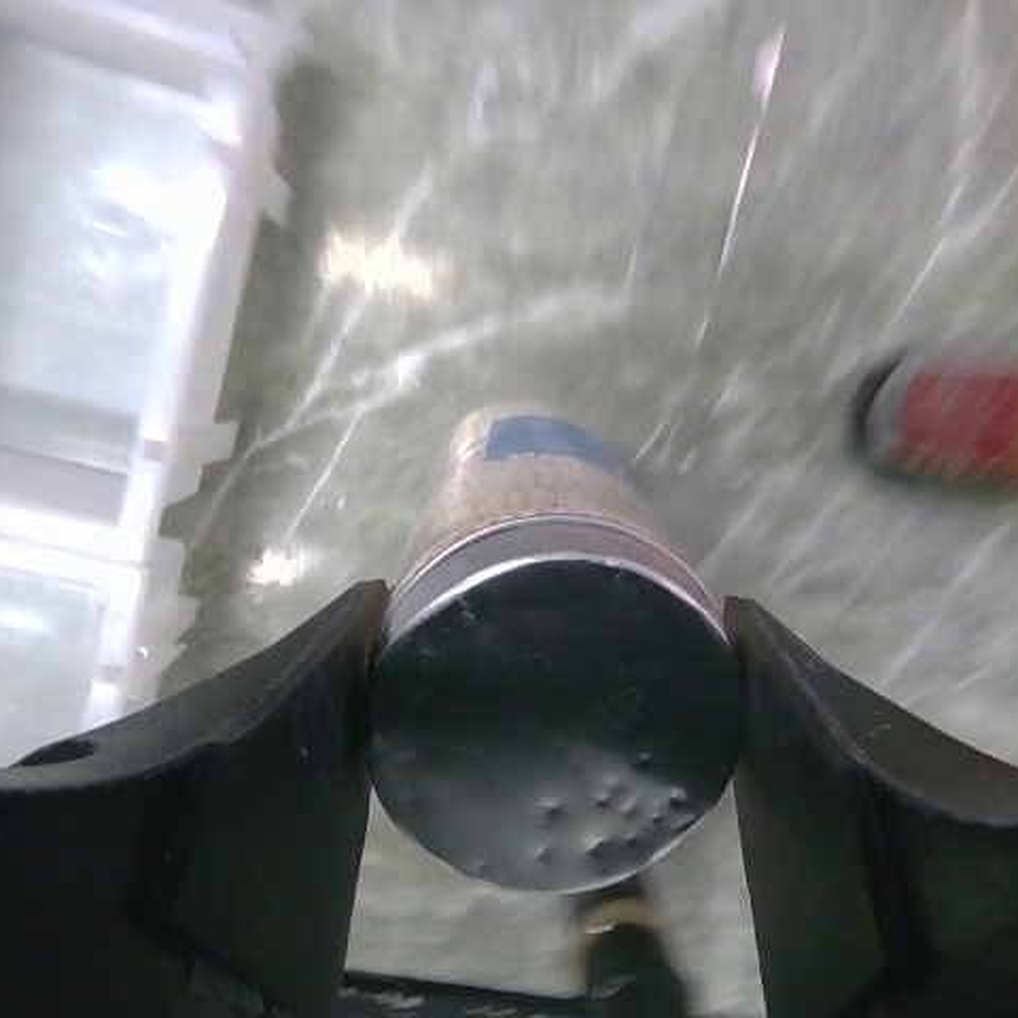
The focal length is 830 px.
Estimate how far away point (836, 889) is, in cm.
8.4
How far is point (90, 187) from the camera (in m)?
0.298
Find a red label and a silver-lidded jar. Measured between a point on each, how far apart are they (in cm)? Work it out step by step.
Red label: at (995, 423), depth ≈ 25.8 cm
Silver-lidded jar: at (556, 698), depth ≈ 11.7 cm
Offset across the image ≈ 14.1 cm
Depth offset = 25.8 − 11.7 = 14.1 cm
Straight-line distance = √(offset across the image² + depth offset²) = √(14.1² + 14.1²) = 19.9 cm
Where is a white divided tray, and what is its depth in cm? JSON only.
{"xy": [100, 132], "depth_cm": 29.5}
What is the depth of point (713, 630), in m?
0.118
